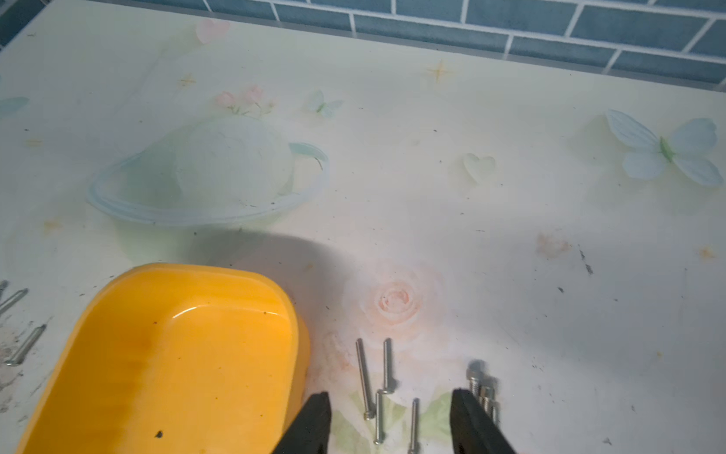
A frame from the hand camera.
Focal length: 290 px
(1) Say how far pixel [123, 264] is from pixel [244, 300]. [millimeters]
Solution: 147 millimeters
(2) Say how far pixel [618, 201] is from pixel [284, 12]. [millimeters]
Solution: 508 millimeters
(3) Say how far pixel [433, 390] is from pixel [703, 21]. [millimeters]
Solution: 443 millimeters
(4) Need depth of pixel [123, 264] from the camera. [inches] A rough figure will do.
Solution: 13 inches
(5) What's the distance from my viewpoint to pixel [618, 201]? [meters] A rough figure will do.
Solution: 0.28 meters
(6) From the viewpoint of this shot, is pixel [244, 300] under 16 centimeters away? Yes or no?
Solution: no
